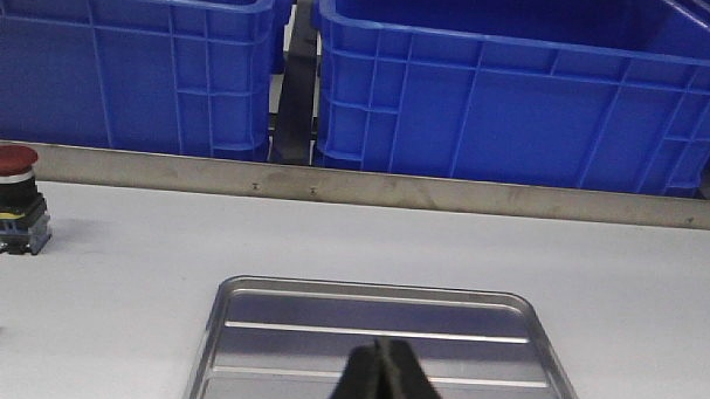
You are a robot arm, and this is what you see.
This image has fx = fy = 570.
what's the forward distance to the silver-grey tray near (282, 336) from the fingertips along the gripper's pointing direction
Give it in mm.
244 mm

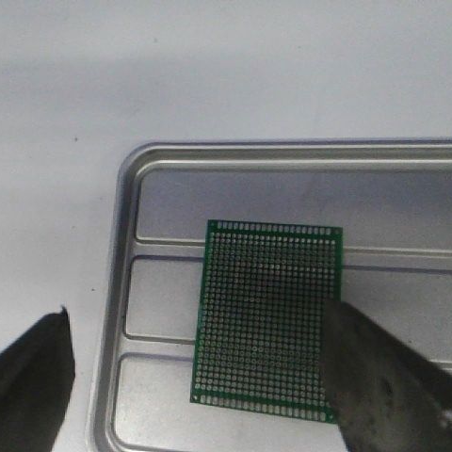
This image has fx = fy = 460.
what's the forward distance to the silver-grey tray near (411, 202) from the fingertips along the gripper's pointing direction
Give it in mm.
98 mm

